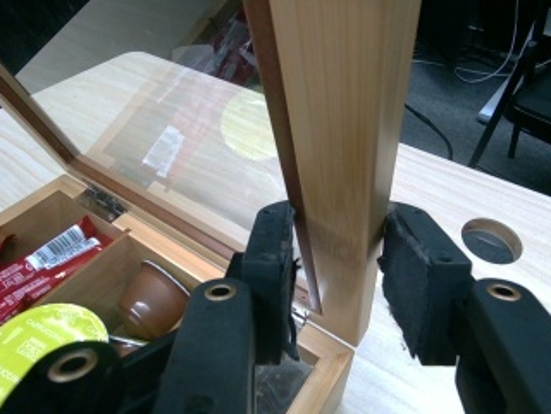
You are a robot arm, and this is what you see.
Camera distance of the surface at column 271, row 285? 7.2 centimeters.
Could you check which is nearer to the camera, the surface at column 374, row 121 or the surface at column 517, row 54? The surface at column 374, row 121.
Give me the depth of the surface at column 68, row 221. 27.2 centimeters.
What distance separates the surface at column 374, row 121 from the surface at column 517, row 54? 200.4 centimeters.
Would the surface at column 241, row 335 be more than 10 centimeters from the camera in this shot? No.
Along the viewing direction, how far away is the surface at column 408, row 366? 23.8 centimeters.
Estimate the true distance between the surface at column 408, row 366 and the surface at column 422, row 128. 139.4 centimeters.
